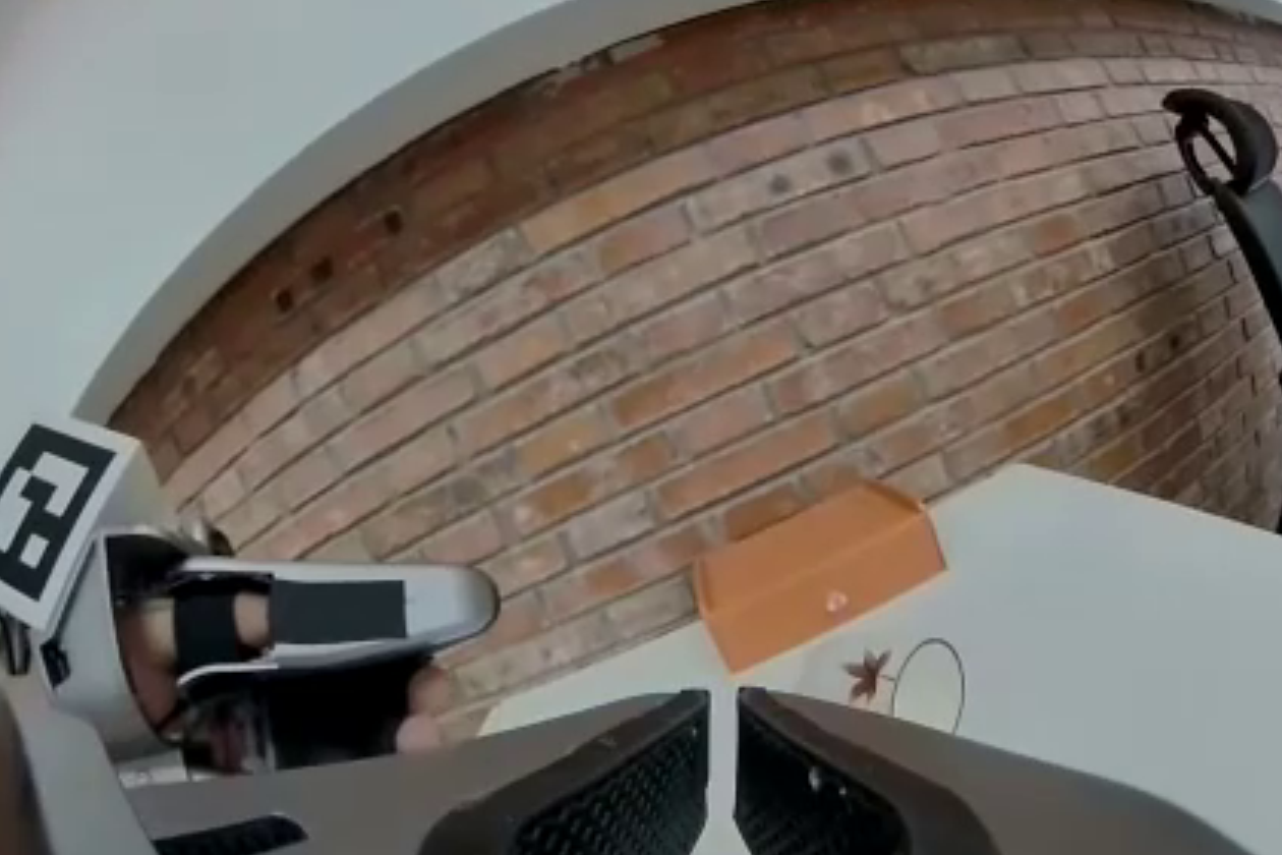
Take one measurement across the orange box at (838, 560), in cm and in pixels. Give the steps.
Real span ≈ 23.4 cm
Edges: (707, 621), (926, 520)
Span in the image = √((926 - 707)² + (621 - 520)²) = 241 px
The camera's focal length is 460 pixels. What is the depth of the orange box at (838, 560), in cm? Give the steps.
Depth = focal length × real span / span in the image = 460 × 23.4 / 241 = 44.7 cm
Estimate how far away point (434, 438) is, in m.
0.52
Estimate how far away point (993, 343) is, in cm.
55.0
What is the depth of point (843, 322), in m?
0.53
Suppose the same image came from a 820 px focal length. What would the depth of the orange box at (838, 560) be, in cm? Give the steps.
Depth = focal length × real span / span in the image = 820 × 23.4 / 241 = 79.6 cm
